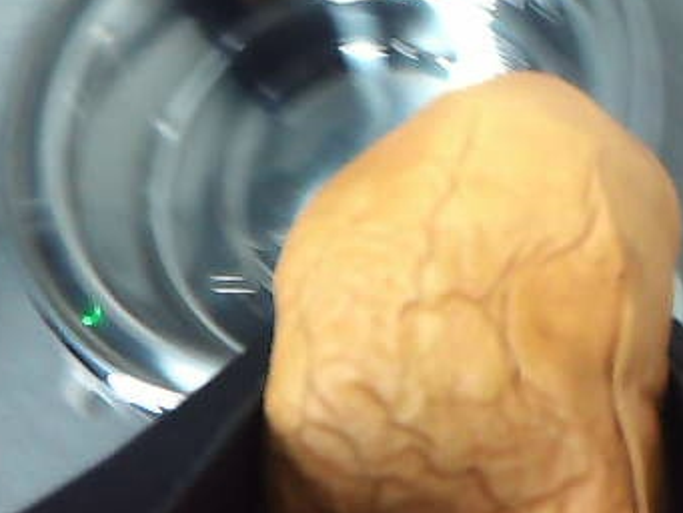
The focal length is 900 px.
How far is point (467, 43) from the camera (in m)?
0.421
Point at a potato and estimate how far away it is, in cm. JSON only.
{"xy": [471, 355], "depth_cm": 9.0}
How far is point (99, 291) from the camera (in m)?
0.319
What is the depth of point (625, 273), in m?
0.095
